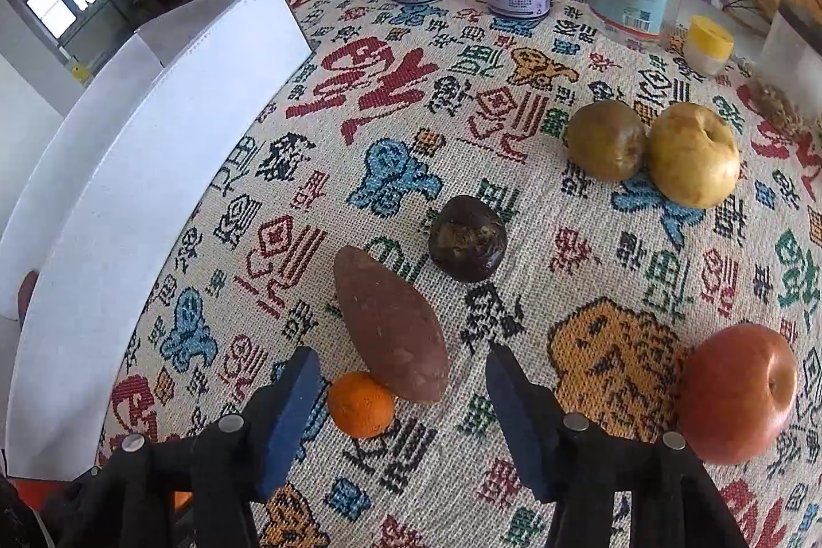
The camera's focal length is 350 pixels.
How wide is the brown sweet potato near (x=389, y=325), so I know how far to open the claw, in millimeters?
39 mm
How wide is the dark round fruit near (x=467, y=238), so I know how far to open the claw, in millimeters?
38 mm
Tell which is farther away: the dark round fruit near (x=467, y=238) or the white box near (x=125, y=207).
the white box
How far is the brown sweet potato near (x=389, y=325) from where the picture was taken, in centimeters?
15.1 cm
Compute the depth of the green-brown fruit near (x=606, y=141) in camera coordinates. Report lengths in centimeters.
15.1 cm
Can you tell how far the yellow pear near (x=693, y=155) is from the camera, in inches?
5.0 in
